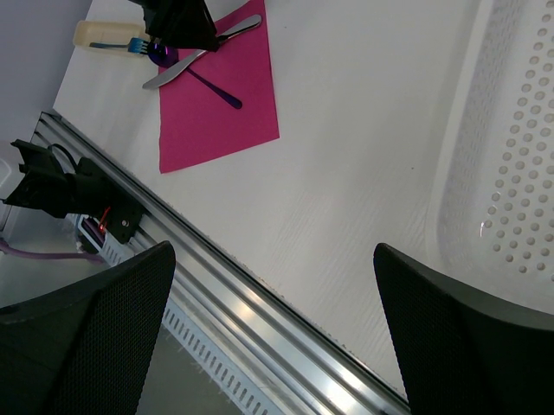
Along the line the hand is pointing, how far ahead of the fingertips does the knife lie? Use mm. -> 389
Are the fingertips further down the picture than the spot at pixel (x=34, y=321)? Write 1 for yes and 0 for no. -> 0
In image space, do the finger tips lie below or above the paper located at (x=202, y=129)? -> below
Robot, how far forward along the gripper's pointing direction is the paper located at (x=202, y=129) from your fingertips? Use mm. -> 303
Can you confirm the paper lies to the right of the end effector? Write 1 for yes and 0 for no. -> 0
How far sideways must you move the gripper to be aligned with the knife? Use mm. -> 34 to the left
